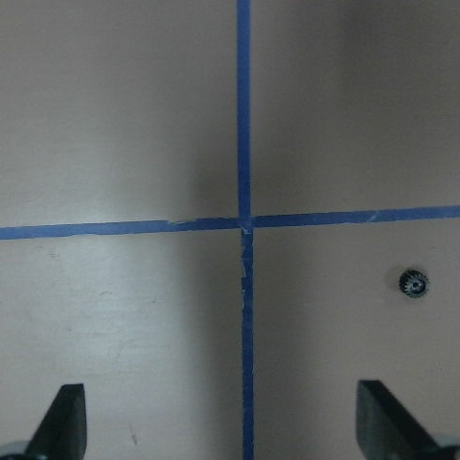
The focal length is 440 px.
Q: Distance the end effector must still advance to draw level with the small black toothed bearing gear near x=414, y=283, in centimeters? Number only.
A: 21
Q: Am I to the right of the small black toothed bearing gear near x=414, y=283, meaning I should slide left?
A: Nope
